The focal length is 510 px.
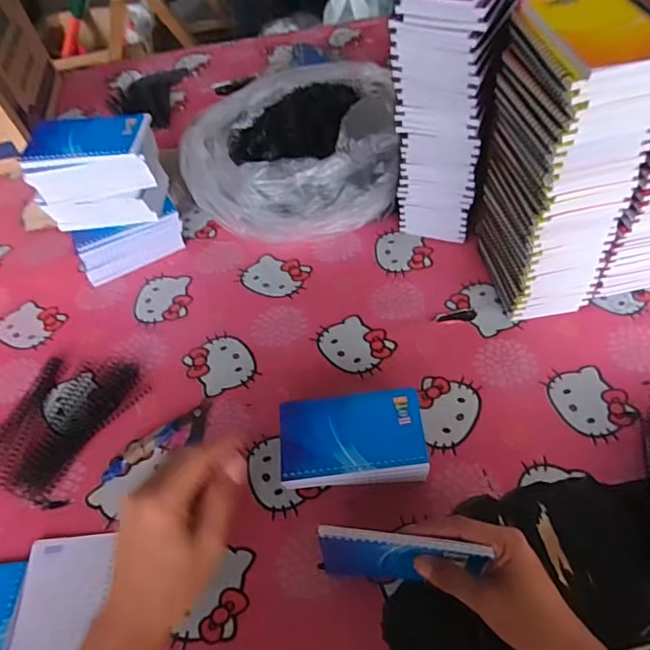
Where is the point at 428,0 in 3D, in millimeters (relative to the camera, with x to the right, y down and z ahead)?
(97, -298, 484)

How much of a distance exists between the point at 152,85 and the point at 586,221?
0.91m

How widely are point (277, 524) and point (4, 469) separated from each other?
0.30 meters

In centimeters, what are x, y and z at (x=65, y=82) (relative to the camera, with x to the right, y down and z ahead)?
(-54.9, -51.3, 115.7)

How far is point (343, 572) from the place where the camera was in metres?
0.43

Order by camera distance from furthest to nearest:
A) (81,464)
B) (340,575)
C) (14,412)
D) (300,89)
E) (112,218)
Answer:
(300,89), (112,218), (14,412), (81,464), (340,575)

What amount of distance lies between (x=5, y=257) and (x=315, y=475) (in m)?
0.62

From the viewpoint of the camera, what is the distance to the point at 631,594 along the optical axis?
398 millimetres

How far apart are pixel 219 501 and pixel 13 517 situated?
0.931ft

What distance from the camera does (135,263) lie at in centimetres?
71.5

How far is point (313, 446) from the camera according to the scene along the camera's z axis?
0.45 meters

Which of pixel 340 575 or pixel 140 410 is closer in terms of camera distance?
pixel 340 575

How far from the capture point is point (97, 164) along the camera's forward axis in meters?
0.61

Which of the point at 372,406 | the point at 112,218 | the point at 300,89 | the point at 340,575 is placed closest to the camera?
the point at 340,575

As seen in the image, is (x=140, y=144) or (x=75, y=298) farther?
(x=75, y=298)

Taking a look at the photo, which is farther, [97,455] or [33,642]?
[97,455]

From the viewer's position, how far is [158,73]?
3.673 ft

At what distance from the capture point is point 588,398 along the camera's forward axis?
0.51 meters

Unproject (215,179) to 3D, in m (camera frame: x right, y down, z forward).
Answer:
(-0.150, -0.200, 0.732)

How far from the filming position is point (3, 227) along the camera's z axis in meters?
0.83

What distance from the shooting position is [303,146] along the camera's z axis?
27.28 inches

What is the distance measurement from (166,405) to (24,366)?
0.20 m

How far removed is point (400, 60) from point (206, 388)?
0.40m
